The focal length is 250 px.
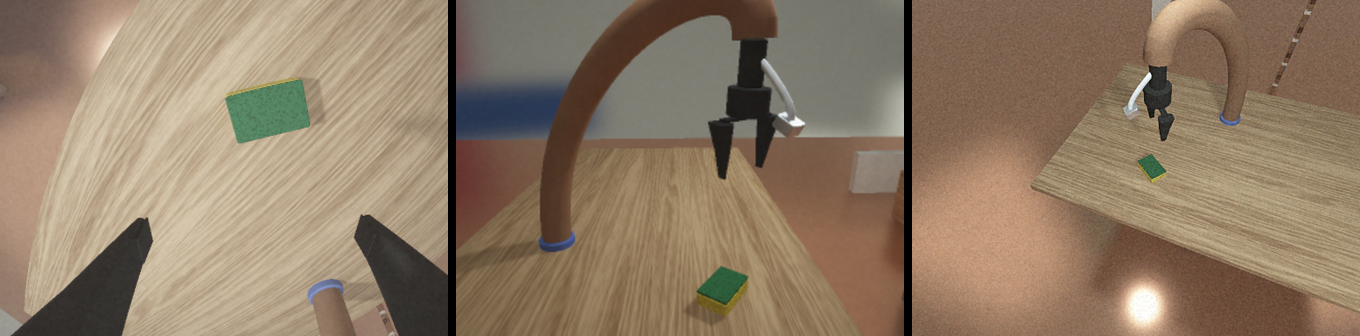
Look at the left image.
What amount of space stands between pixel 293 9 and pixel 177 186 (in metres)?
0.319

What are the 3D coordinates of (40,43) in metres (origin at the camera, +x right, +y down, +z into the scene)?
(-0.912, -0.606, 0.918)

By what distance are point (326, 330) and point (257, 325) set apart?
25.5cm

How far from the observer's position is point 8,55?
0.928 metres

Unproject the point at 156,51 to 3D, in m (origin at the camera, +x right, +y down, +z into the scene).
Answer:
(-0.095, -0.160, 0.315)

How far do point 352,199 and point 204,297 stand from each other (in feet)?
1.303

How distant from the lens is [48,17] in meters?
0.860

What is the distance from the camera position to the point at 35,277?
58.0 cm

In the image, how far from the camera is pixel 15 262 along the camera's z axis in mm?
1696

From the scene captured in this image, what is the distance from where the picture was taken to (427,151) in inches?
14.33

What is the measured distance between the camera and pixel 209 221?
0.440 meters

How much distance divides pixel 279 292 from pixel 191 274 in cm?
21.0

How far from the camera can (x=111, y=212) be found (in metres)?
0.442

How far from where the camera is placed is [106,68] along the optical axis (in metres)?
0.325

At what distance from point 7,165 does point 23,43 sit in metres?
0.792

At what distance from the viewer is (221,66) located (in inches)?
12.74

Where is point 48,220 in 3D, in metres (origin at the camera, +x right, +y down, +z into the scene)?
(-0.394, 0.116, 0.464)

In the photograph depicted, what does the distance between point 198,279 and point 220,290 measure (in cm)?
6.3
